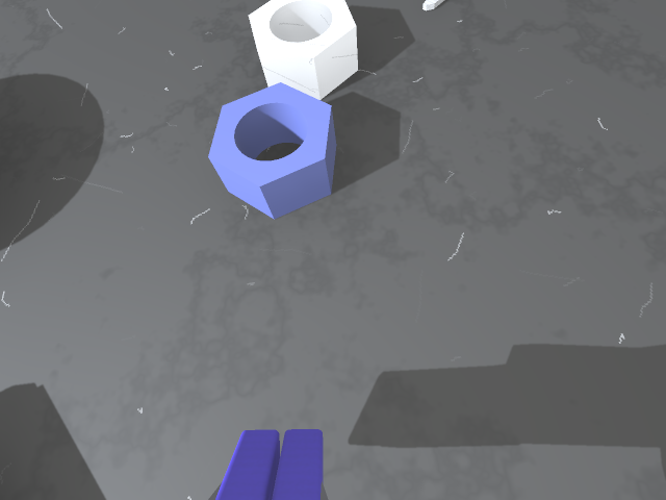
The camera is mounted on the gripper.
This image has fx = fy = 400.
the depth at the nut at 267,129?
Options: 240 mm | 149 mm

149 mm

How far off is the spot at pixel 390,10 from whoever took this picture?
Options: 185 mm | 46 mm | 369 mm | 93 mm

185 mm

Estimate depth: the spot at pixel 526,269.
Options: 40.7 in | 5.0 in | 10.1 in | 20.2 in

5.0 in

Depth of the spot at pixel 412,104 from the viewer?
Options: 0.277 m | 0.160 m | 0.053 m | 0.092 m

0.160 m

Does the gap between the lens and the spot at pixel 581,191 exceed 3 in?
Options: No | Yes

Yes

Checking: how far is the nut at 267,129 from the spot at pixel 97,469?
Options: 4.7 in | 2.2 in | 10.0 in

4.7 in

